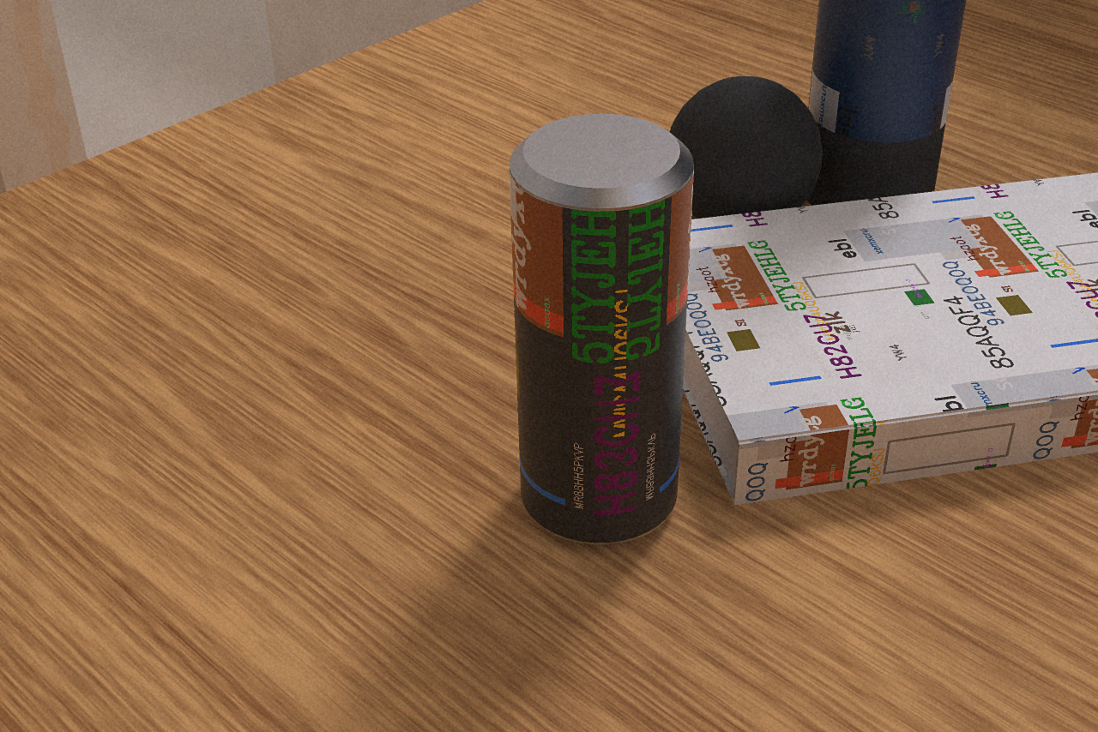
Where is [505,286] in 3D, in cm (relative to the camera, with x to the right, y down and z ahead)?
(-1.8, -3.3, 59.7)

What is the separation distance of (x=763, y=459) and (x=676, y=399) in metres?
0.047

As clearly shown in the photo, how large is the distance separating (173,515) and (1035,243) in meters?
0.343

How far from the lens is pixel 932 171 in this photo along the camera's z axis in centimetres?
62.9

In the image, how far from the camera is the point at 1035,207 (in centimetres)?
58.7

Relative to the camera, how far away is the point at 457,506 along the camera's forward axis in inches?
19.21

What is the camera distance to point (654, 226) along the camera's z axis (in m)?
0.399

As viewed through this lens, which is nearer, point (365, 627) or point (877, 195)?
point (365, 627)

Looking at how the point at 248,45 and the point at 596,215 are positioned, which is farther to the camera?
the point at 248,45

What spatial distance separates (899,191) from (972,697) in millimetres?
270

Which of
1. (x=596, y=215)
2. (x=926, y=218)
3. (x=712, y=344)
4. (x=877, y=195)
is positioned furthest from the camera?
(x=877, y=195)

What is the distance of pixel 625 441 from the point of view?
0.441 metres

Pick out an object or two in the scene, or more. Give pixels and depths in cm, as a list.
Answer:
- ball (749, 147): 58.2 cm

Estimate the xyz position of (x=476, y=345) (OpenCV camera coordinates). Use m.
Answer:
(-0.028, -0.008, 0.563)

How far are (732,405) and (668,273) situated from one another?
87mm

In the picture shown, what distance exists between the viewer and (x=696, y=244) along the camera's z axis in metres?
0.569

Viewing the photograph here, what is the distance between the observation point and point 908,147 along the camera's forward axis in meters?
0.612

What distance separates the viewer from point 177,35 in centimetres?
308.3
